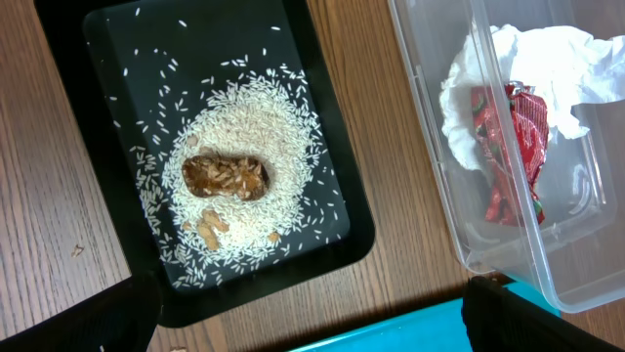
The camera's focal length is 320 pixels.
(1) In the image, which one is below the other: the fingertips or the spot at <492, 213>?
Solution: the fingertips
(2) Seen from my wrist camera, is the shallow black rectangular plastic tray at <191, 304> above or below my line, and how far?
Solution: down: 0.142 metres
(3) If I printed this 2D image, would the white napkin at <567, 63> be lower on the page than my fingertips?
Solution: no
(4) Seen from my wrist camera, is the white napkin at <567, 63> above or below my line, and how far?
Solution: up: 0.038 metres
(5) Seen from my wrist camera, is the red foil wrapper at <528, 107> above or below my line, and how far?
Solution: up: 0.010 metres
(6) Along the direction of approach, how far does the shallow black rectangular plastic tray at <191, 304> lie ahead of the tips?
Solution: 0.121 metres
